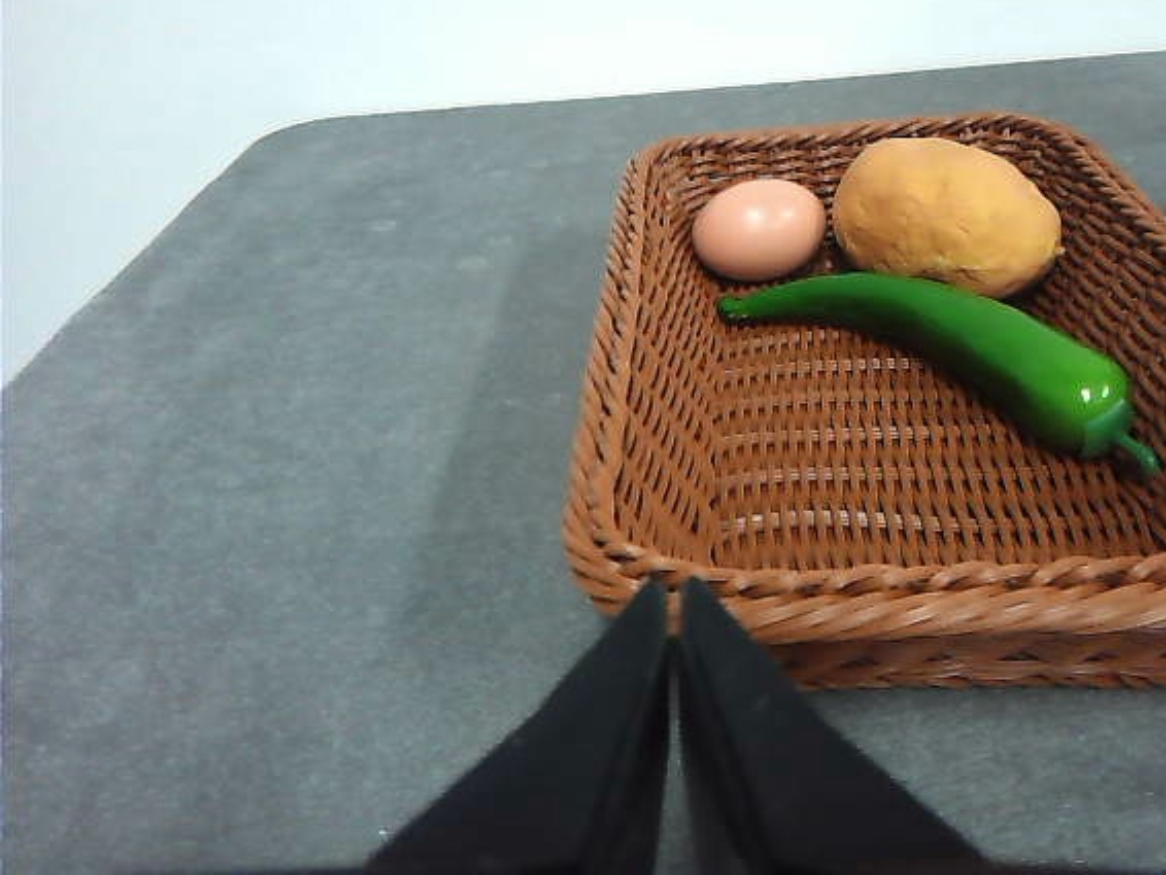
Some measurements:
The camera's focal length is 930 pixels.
The answer for where the wicker basket at (680, 404) is vertically in the image relative to the pale pink fruit at (757, 229) is down.
Left/right direction to push the green pepper to the pale pink fruit at (757, 229): left.
With the green pepper as the reference, the wicker basket at (680, 404) lies to the left in the picture.
